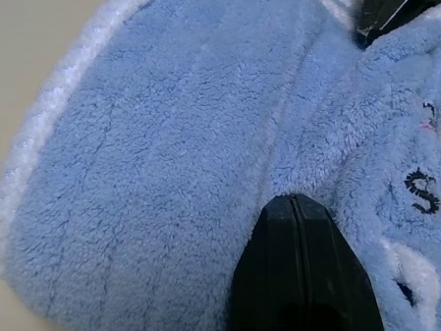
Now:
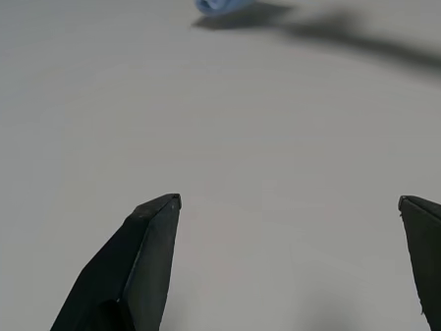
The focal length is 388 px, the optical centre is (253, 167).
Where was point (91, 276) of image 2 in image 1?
on the gripper
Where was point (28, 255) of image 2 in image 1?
out of view
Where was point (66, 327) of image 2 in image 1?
on the gripper
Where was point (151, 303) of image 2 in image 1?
on the gripper
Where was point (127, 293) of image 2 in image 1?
on the gripper
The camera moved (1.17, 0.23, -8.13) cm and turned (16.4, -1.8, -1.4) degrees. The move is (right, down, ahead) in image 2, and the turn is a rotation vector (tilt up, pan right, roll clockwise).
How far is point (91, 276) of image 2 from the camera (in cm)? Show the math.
Same point in image 1: it moves with the camera, so can't triangulate
Depth by eye ≈ 7.8 cm
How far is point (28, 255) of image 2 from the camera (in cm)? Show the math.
Same point in image 1: out of view, so can't triangulate
Depth by eye ≈ 20.3 cm
